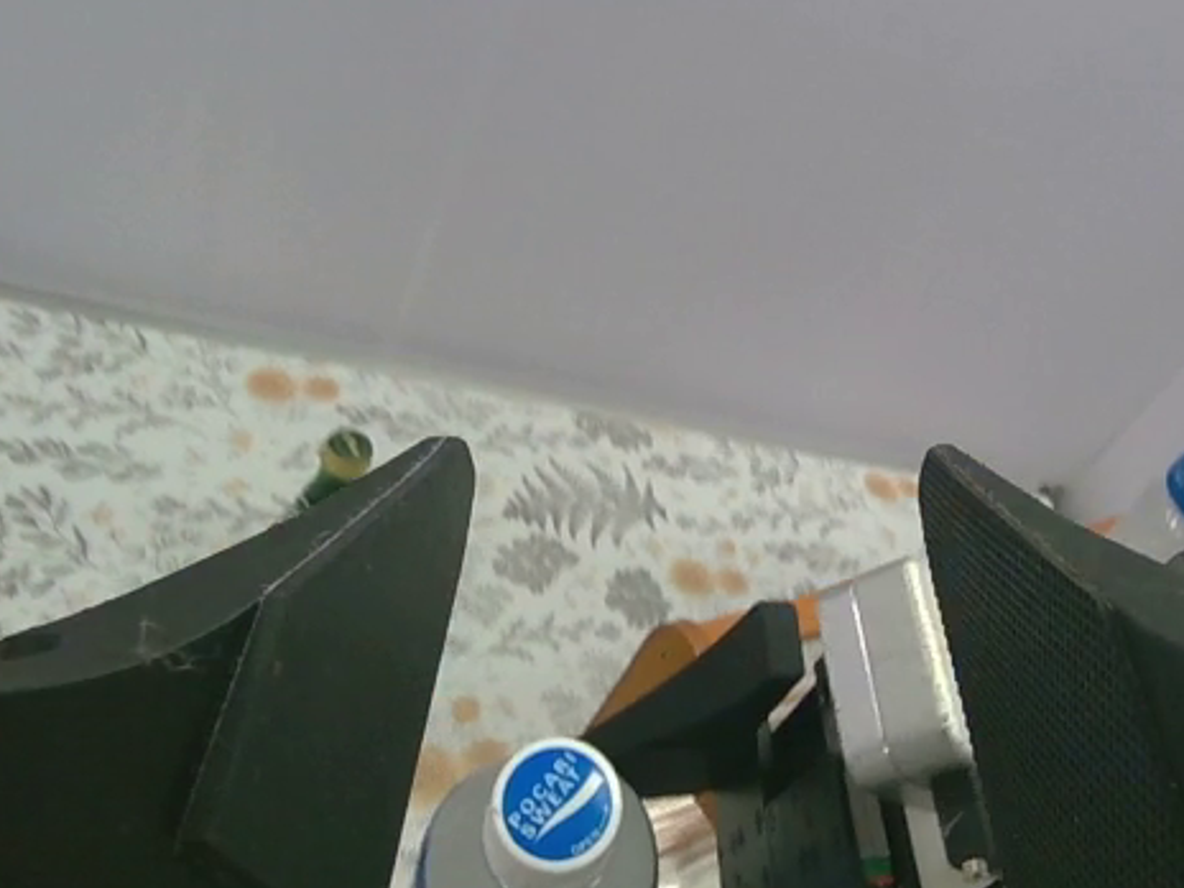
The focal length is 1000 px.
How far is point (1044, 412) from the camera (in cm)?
112.6
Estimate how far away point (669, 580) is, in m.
0.851
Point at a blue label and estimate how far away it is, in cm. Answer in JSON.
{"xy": [560, 807], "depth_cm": 22.0}
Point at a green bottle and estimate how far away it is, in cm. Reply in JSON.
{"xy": [345, 450], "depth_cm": 57.1}
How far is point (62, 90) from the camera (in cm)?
72.2
